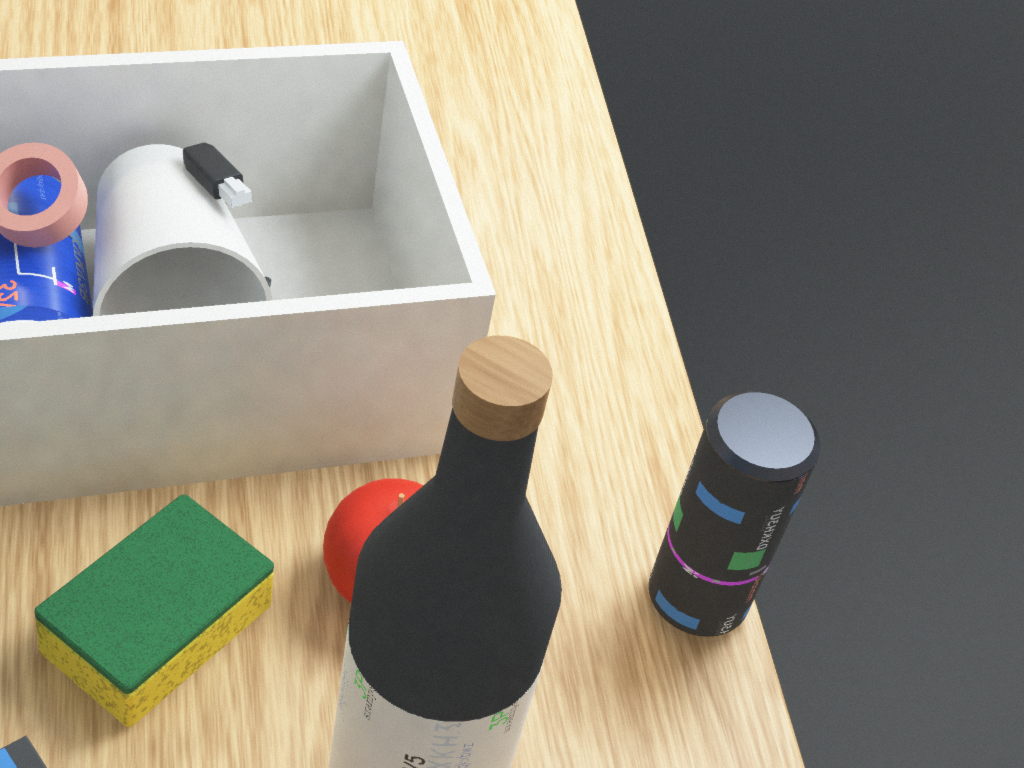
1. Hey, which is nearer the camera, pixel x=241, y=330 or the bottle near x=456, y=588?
bottle near x=456, y=588
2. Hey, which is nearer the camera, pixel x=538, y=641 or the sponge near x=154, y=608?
pixel x=538, y=641
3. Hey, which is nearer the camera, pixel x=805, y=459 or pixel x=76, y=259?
pixel x=805, y=459
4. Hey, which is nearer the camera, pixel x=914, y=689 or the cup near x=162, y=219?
cup near x=162, y=219
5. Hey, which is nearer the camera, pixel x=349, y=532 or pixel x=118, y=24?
pixel x=349, y=532
